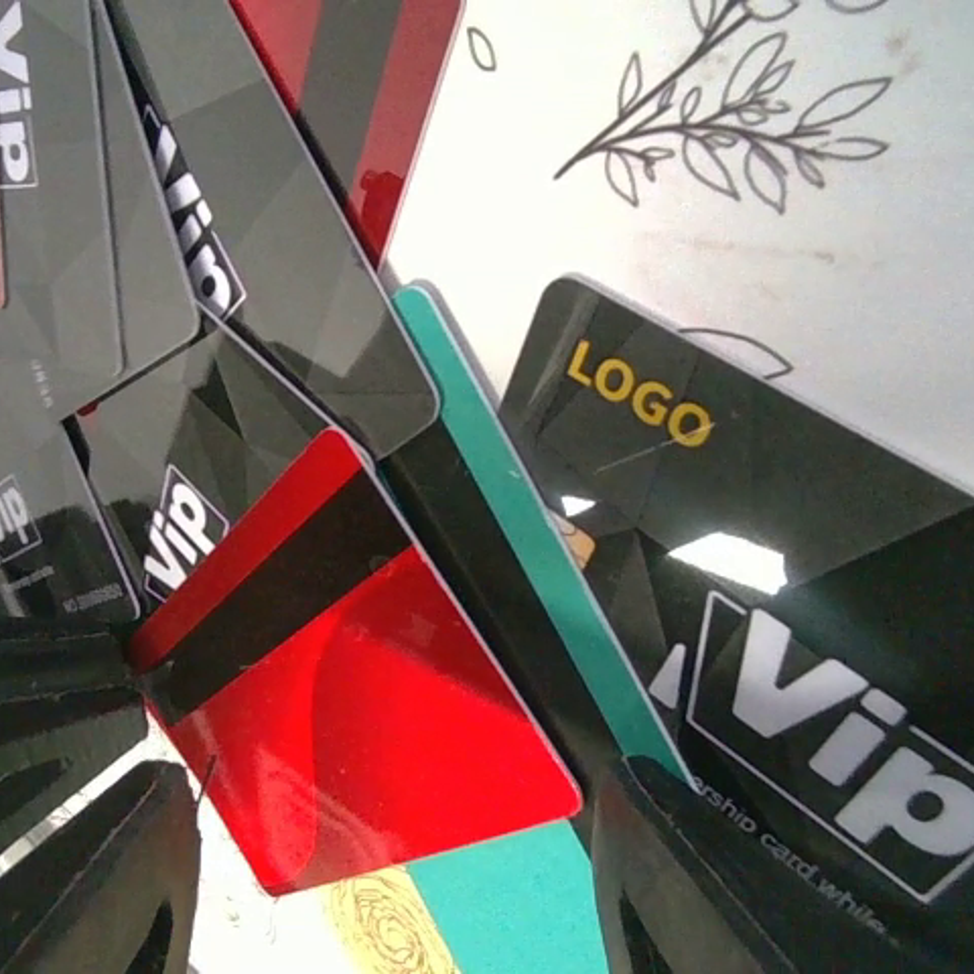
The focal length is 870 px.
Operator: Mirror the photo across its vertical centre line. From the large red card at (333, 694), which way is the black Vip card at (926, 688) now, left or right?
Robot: Left.
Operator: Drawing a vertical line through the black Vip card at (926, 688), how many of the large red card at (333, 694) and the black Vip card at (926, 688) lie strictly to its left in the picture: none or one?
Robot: One.
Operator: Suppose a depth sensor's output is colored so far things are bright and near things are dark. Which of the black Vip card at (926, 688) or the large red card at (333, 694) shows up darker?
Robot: The black Vip card.
